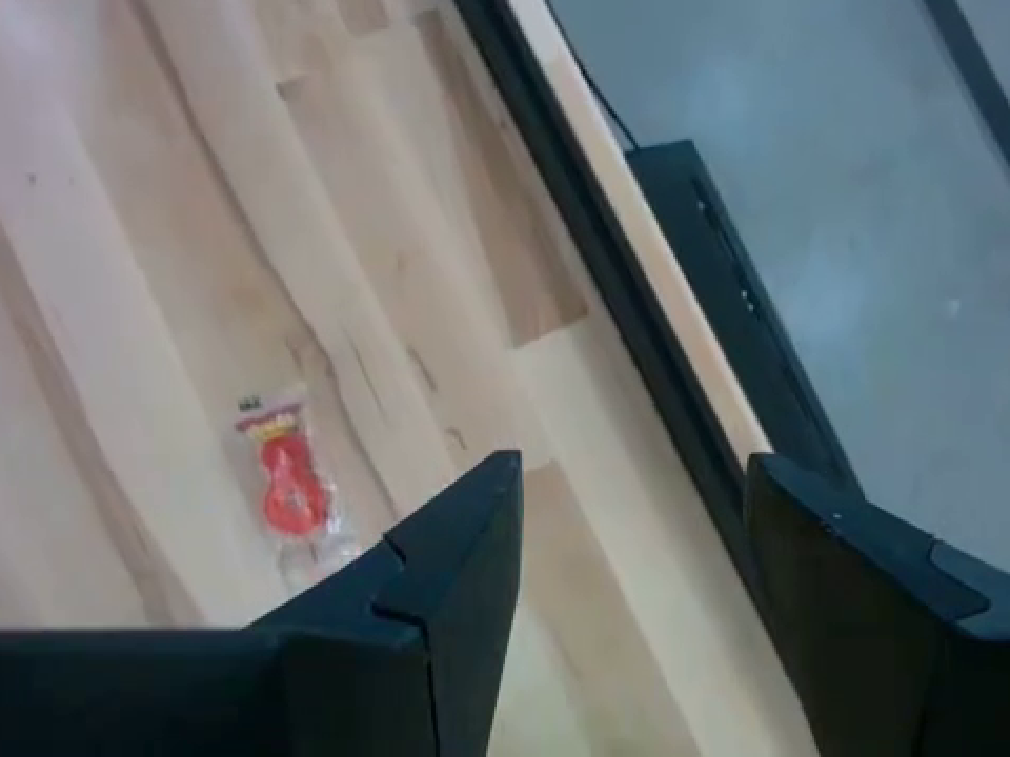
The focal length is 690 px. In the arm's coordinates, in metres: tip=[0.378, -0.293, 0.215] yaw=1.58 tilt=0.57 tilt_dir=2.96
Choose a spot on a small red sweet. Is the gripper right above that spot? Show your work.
Small red sweet: pixel (291, 482)
Spot straight below the gripper: (554, 505)
Gap right in the image: about -0.117 m
Gap up in the image: about 0.010 m
Image right, in the arm's axes = (cos(yaw), sin(yaw)) = (cos(1.58), sin(1.58)) = (-0.009, 1.000)
Image up, in the arm's axes = (-sin(yaw), cos(yaw)) = (-1.000, -0.009)
Move = gap right * image right + gap up * image up = -0.117 * (-0.009, 1.000) + 0.010 * (-1.000, -0.009) = (-0.009, -0.117) m
Goal = tip + move = (0.378, -0.293) + (-0.009, -0.117) = (0.369, -0.410) m
Distance to move = sqrt((-0.009)^2 + (-0.117)^2) = 0.117 m
Lined up (within 0.02 m)? 0.117 >= 0.02, so no
